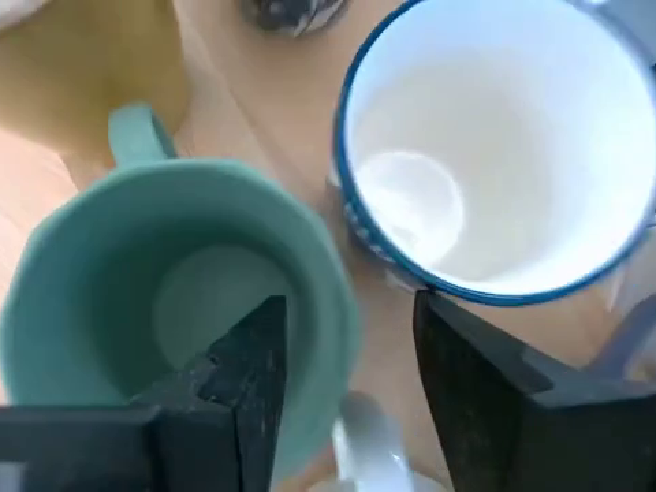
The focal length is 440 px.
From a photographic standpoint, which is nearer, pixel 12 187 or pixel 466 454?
pixel 466 454

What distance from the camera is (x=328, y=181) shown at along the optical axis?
24.3 centimetres

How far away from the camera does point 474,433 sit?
0.255ft

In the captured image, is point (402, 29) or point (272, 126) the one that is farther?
point (272, 126)

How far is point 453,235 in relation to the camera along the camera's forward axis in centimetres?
20.8

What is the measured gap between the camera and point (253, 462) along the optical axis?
2.66 inches

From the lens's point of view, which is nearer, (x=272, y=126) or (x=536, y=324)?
(x=536, y=324)

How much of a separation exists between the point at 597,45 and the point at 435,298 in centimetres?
8.3

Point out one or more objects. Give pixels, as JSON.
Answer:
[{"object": "lavender handle", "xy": [652, 335]}]

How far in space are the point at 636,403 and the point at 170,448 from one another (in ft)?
0.149

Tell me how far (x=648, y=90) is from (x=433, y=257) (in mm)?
104

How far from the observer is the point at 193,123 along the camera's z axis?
0.250 meters

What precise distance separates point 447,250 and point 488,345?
0.132m

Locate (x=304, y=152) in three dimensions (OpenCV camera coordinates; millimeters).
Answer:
(-14, -54, 252)

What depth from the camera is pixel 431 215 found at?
8.27 inches

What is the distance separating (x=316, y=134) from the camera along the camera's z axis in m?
0.254

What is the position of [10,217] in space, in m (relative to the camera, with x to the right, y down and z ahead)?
(-0.181, -0.016, 0.240)

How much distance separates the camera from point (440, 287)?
113 mm
